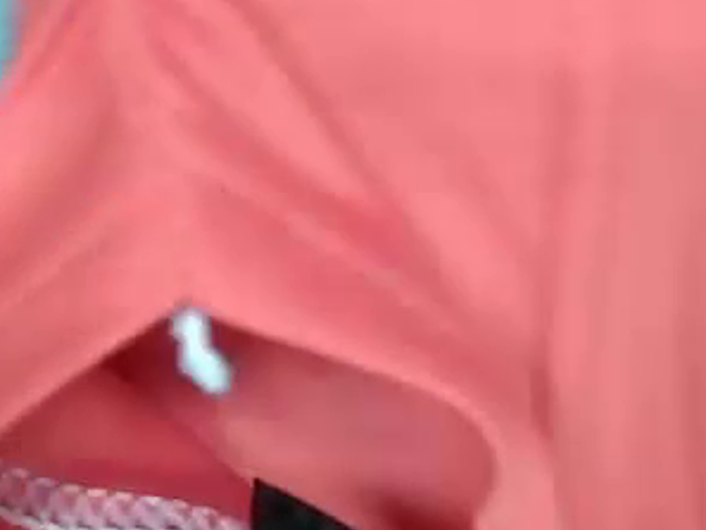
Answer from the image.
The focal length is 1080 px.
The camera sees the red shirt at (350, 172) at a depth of 13.6 centimetres.
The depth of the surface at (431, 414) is 14.5 centimetres.
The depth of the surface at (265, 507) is 12.9 centimetres.
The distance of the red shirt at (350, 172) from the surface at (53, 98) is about 3.7 centimetres.
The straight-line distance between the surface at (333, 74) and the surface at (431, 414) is 4.7 centimetres.
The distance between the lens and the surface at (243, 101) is 12.9 centimetres.
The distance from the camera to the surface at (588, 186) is 14.3 centimetres.
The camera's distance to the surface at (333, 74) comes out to 13.5 centimetres.
